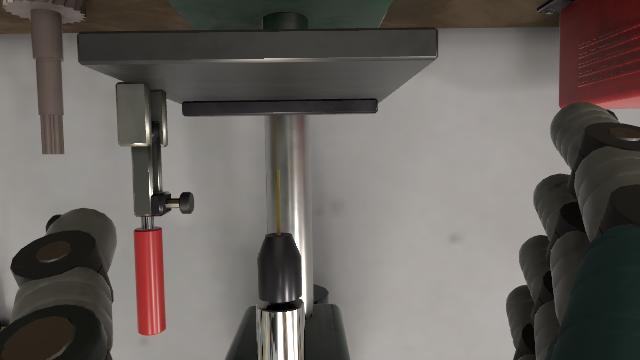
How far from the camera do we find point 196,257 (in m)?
0.756

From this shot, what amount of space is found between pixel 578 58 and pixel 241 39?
1.622 ft

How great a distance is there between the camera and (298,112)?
1.470 feet

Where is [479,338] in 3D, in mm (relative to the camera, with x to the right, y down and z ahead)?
(281, 280, 774)

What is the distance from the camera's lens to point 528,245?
144mm

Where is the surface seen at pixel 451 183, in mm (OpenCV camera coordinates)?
(227, 6, 758)

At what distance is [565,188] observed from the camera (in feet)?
0.413

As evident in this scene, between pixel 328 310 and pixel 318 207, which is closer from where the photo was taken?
pixel 328 310

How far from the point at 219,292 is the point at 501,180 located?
0.525 m

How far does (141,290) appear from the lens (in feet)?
1.144

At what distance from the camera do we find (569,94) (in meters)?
0.591

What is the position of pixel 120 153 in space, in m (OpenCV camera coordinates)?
(-0.338, -0.045, 0.743)

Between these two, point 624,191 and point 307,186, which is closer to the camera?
point 624,191

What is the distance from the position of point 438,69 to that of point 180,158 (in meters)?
0.464

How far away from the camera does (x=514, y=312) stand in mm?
151

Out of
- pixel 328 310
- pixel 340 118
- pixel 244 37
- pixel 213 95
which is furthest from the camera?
pixel 340 118

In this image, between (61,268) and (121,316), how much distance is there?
2.410 feet

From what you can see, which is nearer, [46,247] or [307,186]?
[46,247]

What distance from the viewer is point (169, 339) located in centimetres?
76.3

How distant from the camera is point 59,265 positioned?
0.113m

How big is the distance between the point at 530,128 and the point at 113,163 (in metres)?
0.715

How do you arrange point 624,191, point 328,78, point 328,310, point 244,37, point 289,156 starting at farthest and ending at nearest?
point 328,310 → point 289,156 → point 328,78 → point 244,37 → point 624,191
